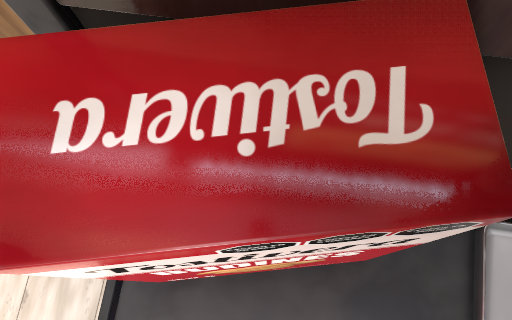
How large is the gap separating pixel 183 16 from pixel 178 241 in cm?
9.6

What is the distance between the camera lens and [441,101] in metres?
0.127

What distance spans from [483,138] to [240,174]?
0.068m

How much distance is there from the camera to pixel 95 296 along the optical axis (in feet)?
4.853

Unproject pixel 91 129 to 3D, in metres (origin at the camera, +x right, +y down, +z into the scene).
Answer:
(-0.047, -0.009, 0.128)

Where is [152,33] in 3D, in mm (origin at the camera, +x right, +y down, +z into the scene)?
(-31, -38, 136)

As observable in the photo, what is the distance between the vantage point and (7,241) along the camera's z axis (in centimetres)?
11.9

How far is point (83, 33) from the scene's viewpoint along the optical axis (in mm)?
136

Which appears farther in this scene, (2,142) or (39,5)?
(39,5)

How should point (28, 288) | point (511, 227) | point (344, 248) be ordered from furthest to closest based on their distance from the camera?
point (28, 288)
point (511, 227)
point (344, 248)

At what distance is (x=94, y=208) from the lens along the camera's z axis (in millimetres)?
121

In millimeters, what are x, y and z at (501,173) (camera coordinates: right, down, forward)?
(66, 4, 121)

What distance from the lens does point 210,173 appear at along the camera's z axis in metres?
0.123

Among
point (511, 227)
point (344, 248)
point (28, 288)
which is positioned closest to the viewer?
point (344, 248)

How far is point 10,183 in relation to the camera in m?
0.124

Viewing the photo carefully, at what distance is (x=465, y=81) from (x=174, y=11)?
10.7 cm

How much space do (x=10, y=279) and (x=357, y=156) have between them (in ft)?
5.468

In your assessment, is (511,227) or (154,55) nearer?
(154,55)

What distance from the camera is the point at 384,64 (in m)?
0.131

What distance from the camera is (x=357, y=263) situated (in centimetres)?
31.0

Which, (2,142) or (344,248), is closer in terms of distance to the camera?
(2,142)

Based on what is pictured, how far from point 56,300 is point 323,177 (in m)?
1.583
